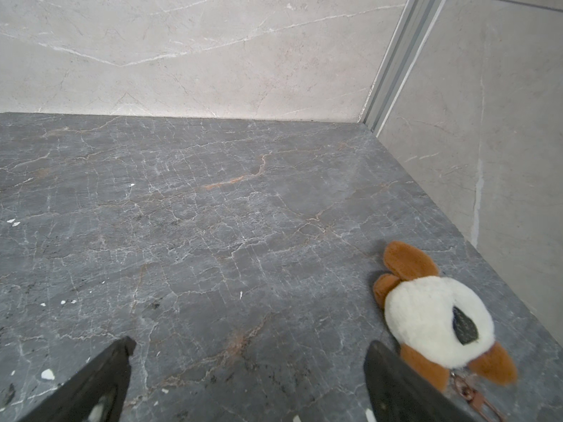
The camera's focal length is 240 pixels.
- Move the end effector until it points at the metal clasp — how far in each direction, sideways and vertical? Give it in cm. Count right and up as positive.
= [15.1, -9.5]
- How far must I push the gripper forward so the fingertips line up with the metal clasp? Give it in cm.
= 3.9
- Along the direction of approach, how far does the small plush lie ahead of the tips? Give it in cm.
= 5.9
- how much left or right till im lined up with the small plush
Give it in cm. Use signs: + is right.
= 12.8
